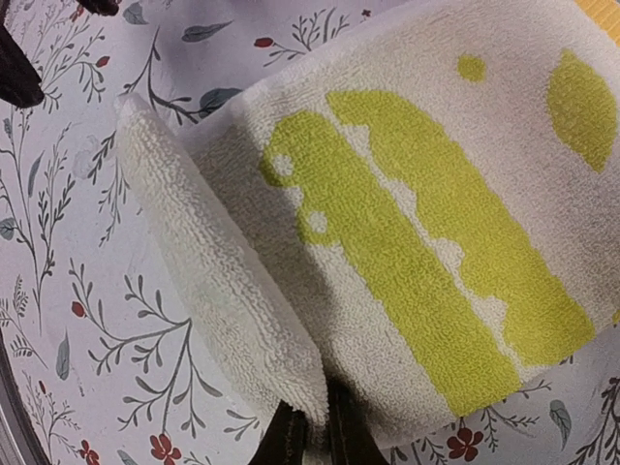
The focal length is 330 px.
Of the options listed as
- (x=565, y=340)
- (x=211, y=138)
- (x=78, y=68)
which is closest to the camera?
(x=565, y=340)

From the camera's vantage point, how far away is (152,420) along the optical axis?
11.5 cm

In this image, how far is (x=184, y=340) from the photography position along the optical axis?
115 mm

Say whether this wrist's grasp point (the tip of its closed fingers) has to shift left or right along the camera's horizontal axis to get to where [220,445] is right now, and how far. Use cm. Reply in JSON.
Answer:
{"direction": "left", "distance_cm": 3.7}

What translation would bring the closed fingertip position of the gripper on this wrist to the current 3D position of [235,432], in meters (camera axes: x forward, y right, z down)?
(0.014, -0.030, 0.025)

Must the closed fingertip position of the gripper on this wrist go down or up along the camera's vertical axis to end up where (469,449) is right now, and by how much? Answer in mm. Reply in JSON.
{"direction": "down", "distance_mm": 25}

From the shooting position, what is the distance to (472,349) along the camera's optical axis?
0.276 ft

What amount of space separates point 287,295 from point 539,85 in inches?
4.25

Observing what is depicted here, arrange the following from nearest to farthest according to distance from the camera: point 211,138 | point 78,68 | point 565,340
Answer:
point 565,340 → point 211,138 → point 78,68

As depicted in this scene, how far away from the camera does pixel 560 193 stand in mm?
81

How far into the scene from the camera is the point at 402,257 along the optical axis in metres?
0.09

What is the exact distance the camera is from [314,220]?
98 millimetres

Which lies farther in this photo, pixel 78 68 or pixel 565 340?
pixel 78 68

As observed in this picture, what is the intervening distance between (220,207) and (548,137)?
10.4 centimetres

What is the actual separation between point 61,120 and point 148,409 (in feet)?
0.53

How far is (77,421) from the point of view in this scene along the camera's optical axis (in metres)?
0.12

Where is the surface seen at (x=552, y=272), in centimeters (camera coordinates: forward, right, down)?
(8.0, 7.2, 1.3)

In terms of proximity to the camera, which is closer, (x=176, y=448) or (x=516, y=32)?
(x=516, y=32)

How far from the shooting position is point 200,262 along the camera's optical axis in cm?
8.6

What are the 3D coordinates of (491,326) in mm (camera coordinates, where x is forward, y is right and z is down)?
(83, 52, 28)

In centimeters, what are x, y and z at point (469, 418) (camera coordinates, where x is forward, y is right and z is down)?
(9.1, 5.4, 6.5)

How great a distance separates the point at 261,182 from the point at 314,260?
0.03m

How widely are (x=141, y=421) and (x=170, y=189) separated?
0.11 m

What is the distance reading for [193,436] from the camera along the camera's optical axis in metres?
0.11

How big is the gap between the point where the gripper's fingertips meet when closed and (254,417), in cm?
3.1

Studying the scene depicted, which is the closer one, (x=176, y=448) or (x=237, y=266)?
(x=237, y=266)
